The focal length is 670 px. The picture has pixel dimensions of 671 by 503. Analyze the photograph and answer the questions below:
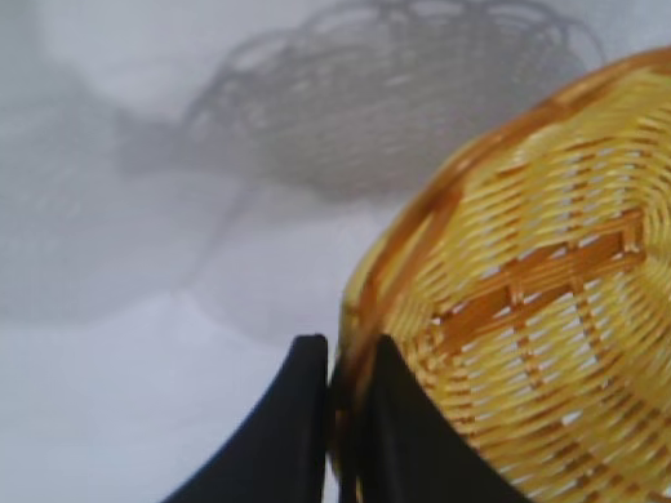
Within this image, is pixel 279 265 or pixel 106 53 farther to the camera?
pixel 279 265

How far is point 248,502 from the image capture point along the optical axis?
72mm

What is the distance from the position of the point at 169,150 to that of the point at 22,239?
0.052 metres

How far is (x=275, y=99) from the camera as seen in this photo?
0.221 m

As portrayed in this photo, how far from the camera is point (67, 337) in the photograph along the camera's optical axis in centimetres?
22.3

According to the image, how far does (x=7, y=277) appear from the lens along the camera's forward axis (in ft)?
0.690

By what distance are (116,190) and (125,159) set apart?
0.010 meters

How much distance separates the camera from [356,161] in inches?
9.34

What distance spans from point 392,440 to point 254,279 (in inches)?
6.28

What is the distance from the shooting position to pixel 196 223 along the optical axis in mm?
226

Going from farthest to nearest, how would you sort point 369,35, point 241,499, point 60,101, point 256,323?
point 256,323 > point 369,35 > point 60,101 > point 241,499

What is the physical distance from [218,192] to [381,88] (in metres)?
0.067

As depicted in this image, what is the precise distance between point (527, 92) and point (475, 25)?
3.4cm

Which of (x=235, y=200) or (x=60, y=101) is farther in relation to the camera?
(x=235, y=200)

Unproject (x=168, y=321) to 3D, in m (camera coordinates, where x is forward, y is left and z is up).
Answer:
(0.234, 0.058, -0.024)

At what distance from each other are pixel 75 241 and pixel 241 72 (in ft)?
0.249

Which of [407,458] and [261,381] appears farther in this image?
[261,381]

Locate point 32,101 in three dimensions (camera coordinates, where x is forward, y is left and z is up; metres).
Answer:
(0.197, 0.089, 0.044)

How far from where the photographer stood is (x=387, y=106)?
0.233 m

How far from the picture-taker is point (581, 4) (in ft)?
0.803

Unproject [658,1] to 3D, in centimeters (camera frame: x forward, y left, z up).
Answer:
(25.6, -12.5, 9.7)

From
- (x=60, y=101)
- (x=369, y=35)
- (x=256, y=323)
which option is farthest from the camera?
(x=256, y=323)

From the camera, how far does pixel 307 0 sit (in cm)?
21.4
